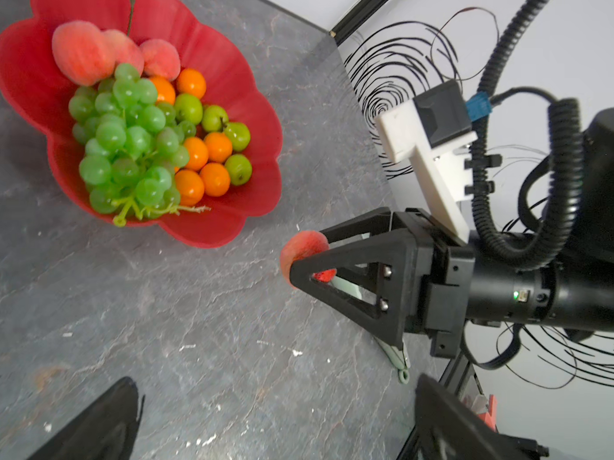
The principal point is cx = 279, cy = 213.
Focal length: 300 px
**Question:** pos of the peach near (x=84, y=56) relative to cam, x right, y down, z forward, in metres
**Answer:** (-0.145, -0.114, 0.222)

